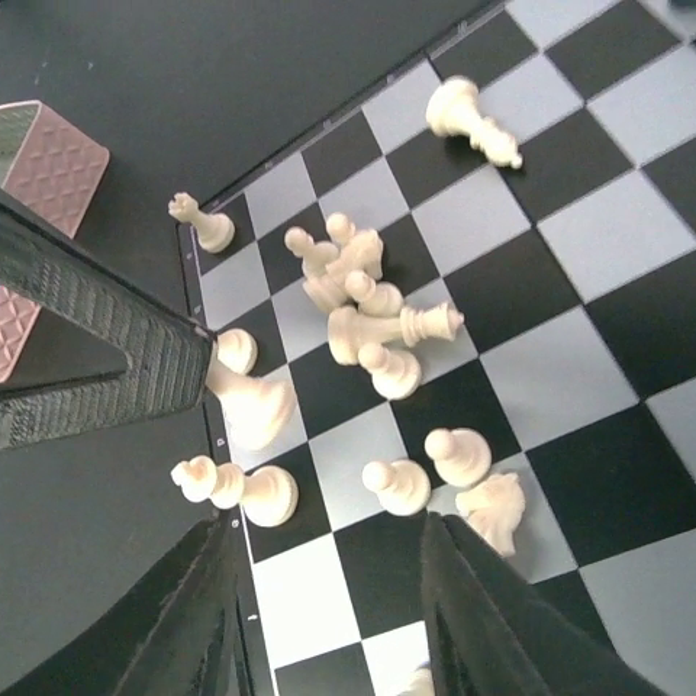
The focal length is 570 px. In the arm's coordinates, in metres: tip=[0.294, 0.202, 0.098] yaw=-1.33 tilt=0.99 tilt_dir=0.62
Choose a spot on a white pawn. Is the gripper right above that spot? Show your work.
White pawn: at (399, 482)
Spot straight below the gripper: (461, 571)
Error right in the image ~ -0.012 m
Error up in the image ~ 0.023 m
Image right, in the arm's axes = (cos(yaw), sin(yaw)) = (cos(-1.33), sin(-1.33)) = (0.238, -0.971)
Image up, in the arm's axes = (-sin(yaw), cos(yaw)) = (0.971, 0.238)
Move = error right * image right + error up * image up = -0.012 * (0.238, -0.971) + 0.023 * (0.971, 0.238) = (0.019, 0.017) m
Goal = tip + move = (0.294, 0.202) + (0.019, 0.017) = (0.313, 0.219) m
Distance to move = sqrt(0.019**2 + 0.017**2) = 0.025 m
Lined up (within 0.02 m)? 0.025 >= 0.02, so no
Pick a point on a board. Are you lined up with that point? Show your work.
Board: at (609, 268)
Spot straight below the gripper: (461, 571)
Error right in the image ~ 0.051 m
Error up in the image ~ 0.078 m
Image right, in the arm's axes = (cos(yaw), sin(yaw)) = (cos(-1.33), sin(-1.33)) = (0.238, -0.971)
Image up, in the arm's axes = (-sin(yaw), cos(yaw)) = (0.971, 0.238)
Move = error right * image right + error up * image up = 0.051 * (0.238, -0.971) + 0.078 * (0.971, 0.238) = (0.088, -0.031) m
Goal = tip + move = (0.294, 0.202) + (0.088, -0.031) = (0.382, 0.171) m
Distance to move = sqrt(0.088**2 + (-0.031)**2) = 0.093 m
Lined up (within 0.02 m)? 0.093 >= 0.02, so no
